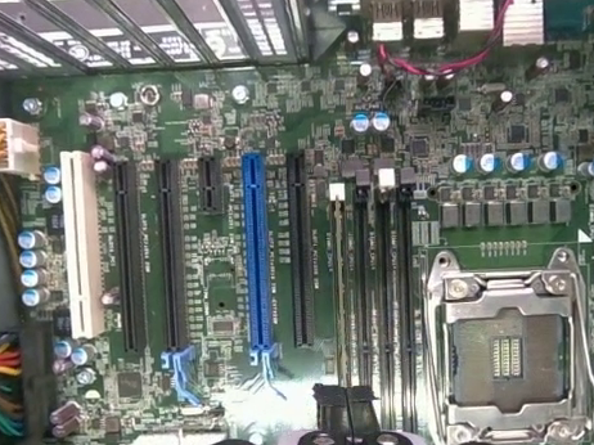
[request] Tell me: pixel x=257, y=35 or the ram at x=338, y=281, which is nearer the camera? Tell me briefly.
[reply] Pixel x=257, y=35, by the look of it.
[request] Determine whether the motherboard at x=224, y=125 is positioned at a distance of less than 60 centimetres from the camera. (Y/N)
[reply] Y
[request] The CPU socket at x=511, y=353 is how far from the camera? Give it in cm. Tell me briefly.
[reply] About 23.2 centimetres.
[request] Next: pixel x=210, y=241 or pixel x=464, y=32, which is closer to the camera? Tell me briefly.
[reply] Pixel x=464, y=32 is closer.
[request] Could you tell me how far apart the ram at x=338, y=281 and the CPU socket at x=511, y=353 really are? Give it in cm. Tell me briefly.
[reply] They're about 8.9 centimetres apart.
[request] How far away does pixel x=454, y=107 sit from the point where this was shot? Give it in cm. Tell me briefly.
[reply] Pixel x=454, y=107 sits about 22.7 centimetres away.
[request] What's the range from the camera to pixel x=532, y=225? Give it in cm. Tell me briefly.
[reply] Around 23.4 centimetres.
